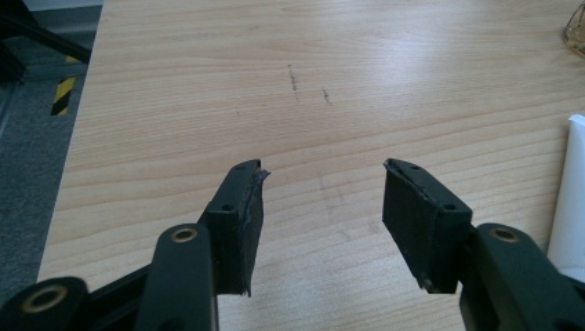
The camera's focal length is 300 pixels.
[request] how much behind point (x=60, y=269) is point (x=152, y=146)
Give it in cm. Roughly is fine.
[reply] about 4 centimetres
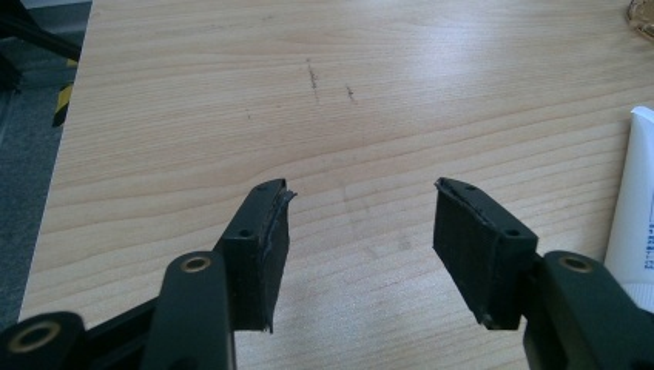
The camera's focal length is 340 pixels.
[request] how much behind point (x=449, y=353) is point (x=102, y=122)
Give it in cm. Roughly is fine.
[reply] about 6 centimetres
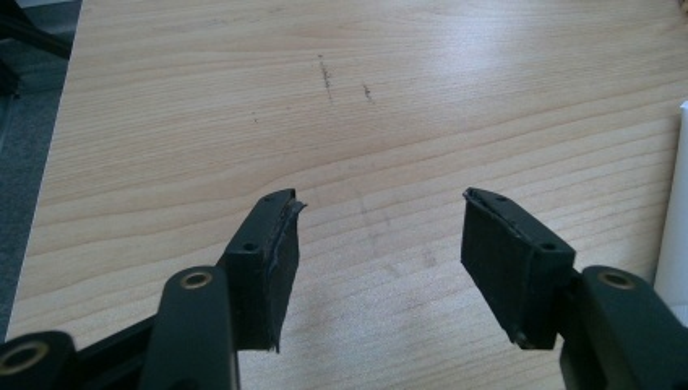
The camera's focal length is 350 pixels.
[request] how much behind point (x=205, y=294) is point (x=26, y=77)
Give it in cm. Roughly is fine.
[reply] about 109 centimetres
